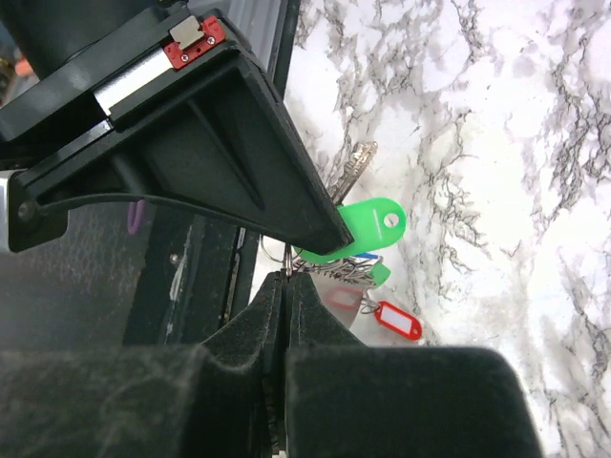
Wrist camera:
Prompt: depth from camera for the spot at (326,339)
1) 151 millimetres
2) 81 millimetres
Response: 2

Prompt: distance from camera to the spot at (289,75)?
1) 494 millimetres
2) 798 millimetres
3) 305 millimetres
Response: 1

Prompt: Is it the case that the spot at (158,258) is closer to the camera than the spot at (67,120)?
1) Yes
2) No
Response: 2

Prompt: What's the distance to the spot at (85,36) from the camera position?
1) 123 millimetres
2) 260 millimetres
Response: 1

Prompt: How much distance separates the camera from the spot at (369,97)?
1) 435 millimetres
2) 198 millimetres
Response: 1

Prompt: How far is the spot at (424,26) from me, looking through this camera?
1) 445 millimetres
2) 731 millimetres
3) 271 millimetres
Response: 1

